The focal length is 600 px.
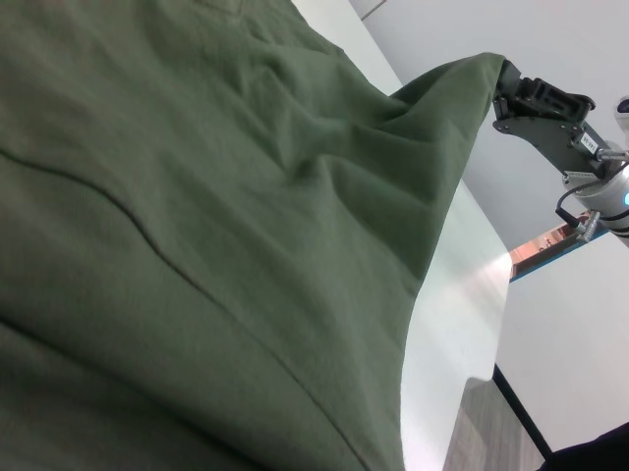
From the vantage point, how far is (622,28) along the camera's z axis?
76.2cm

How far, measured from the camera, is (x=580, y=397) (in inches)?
88.01

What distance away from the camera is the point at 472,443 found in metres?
1.950

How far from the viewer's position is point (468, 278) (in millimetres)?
591

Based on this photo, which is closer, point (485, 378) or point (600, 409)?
point (485, 378)

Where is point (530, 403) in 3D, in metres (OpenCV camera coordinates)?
(0.847, 0.628, 2.305)

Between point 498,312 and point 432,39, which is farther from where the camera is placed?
point 432,39

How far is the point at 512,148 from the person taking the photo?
83.7cm

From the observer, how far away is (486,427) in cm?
212.8

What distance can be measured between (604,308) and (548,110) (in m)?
1.863

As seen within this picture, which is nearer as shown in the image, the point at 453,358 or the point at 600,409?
the point at 453,358

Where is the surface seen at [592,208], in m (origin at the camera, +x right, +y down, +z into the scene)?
(0.271, -0.030, 0.577)

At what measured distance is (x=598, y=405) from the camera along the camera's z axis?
2220mm

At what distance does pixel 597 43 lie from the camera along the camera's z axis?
2.547ft

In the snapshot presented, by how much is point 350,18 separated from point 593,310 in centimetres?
176.1

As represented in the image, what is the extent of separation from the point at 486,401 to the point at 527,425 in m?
0.239

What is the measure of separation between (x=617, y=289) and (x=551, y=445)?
2.202 feet
